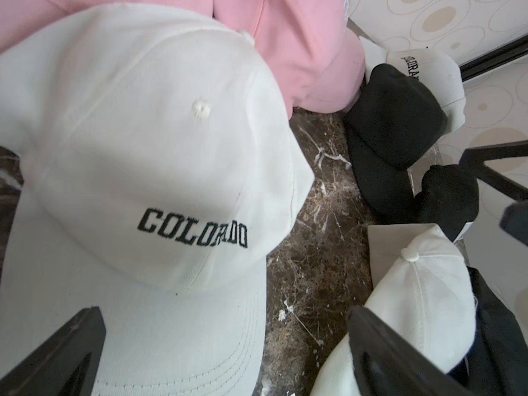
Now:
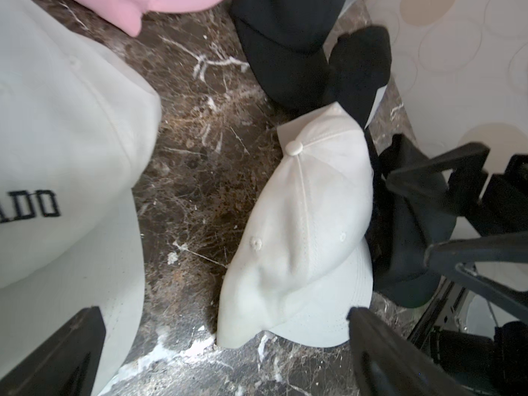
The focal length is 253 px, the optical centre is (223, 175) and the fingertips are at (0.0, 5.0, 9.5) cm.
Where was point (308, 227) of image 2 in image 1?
[425, 334]
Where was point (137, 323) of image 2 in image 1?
[259, 366]
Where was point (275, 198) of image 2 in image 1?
[392, 294]
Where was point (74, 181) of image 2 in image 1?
[258, 224]
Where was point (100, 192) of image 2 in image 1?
[268, 239]
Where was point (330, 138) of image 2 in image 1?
[440, 257]
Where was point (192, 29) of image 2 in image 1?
[318, 126]
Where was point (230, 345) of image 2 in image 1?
out of view
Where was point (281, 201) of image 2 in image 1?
[398, 299]
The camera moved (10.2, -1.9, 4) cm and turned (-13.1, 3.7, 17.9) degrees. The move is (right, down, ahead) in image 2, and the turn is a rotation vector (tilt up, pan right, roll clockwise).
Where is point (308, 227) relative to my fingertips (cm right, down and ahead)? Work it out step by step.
Match in image 1: (425, 334)
Lens distortion: small
Without the rotation = (425, 334) rotated by (13.1, -3.7, -17.9) degrees = (411, 202)
Shift in x = 411 − 308 = 103 px
Pixels from centre = 411 − 223 = 188 px
Depth = (focal length × move right − pixels from centre × move ahead) ÷ shift = (253 × 10.2 − 188 × 4) ÷ 103 = (2580.6 − 752) ÷ 103 = 1828.6 ÷ 103 = 17.8 cm
Right of the camera ≈ 5.9 cm
Down from the camera ≈ 3.4 cm
From the fingertips = (right, down, depth) − fingertips = (5.9, 3.4, 17.8) − (0.0, 5.0, 9.5) = (5.9, -1.6, 8.3) cm
Between the fingers? no
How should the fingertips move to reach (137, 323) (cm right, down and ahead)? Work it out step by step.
Match in image 1: (259, 366)
Lens distortion: small
Without the rotation = (259, 366) rotated by (13.1, -3.7, -17.9) degrees = (280, 272)
Shift in x = 280 − 137 = 143 px
Pixels from centre = 280 − 223 = 57 px
Depth = (focal length × move right − pixels from centre × move ahead) ÷ shift = (253 × 10.2 − 57 × 4) ÷ 143 = (2580.6 − 228) ÷ 143 = 2352.6 ÷ 143 = 16.5 cm
Right of the camera ≈ -5.6 cm
Down from the camera ≈ 9.1 cm
From the fingertips = (right, down, depth) − fingertips = (-5.6, 9.1, 16.5) − (0.0, 5.0, 9.5) = (-5.6, 4.1, 7.0) cm
Between the fingers? no
